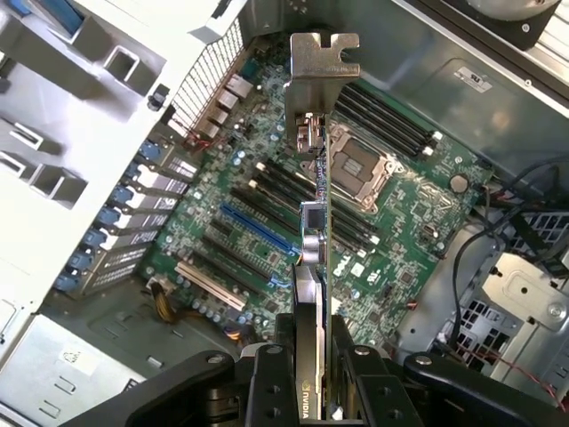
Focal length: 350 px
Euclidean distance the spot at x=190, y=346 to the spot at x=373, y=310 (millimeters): 203
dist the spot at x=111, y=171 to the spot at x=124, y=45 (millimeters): 244
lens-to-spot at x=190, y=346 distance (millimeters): 330
